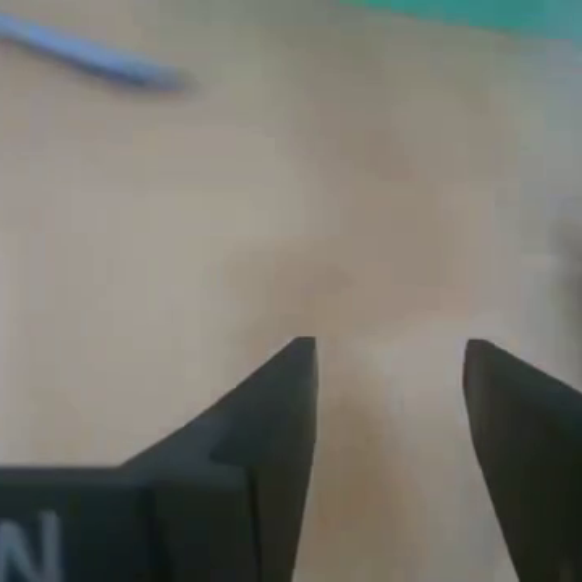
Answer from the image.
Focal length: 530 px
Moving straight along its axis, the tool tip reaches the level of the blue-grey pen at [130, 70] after 16.7 centimetres.
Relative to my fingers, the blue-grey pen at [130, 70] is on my left.
